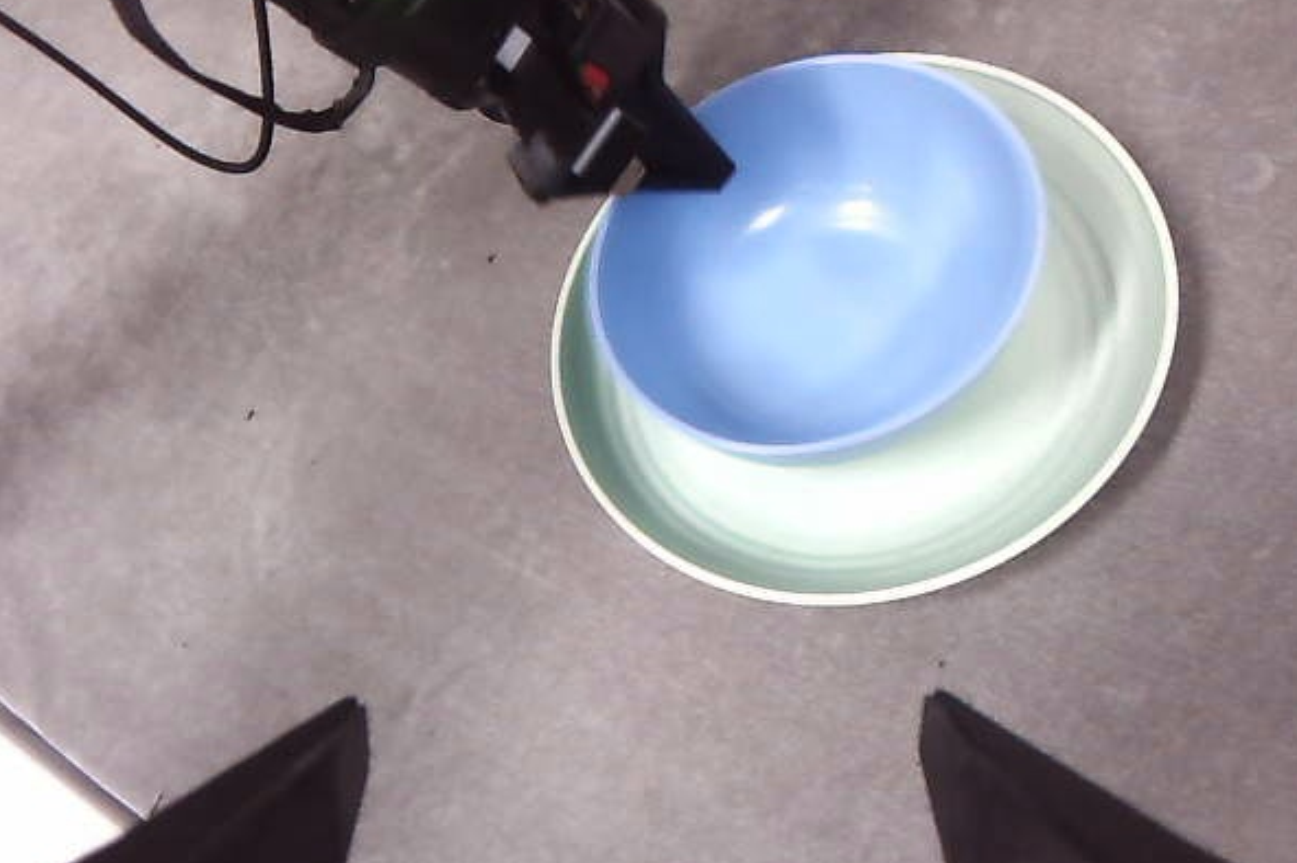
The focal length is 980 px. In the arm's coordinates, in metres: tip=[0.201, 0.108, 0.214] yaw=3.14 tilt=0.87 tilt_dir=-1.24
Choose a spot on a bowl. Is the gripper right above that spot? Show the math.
Bowl: pixel (824, 274)
Going straight down, the gripper lands at: (878, 855)
Gap right in the image ≈ 0.002 m
Gap up in the image ≈ 0.196 m
Image right, in the arm's axes = (cos(yaw), sin(yaw)) = (cos(3.14), sin(3.14)) = (-1.000, 0.002)
Image up, in the arm's axes = (-sin(yaw), cos(yaw)) = (-0.002, -1.000)
Move = gap right · image right + gap up · image up = 0.002 · (-1.000, 0.002) + 0.196 · (-0.002, -1.000) = (-0.002, -0.196) m
Goal = tip + move = (0.201, 0.108) + (-0.002, -0.196) = (0.199, -0.088) m
Length of the move = √((-0.002)² + (-0.196)²) = 0.196 m
Lined up (within 0.02 m)? 0.196 ≥ 0.02, so no
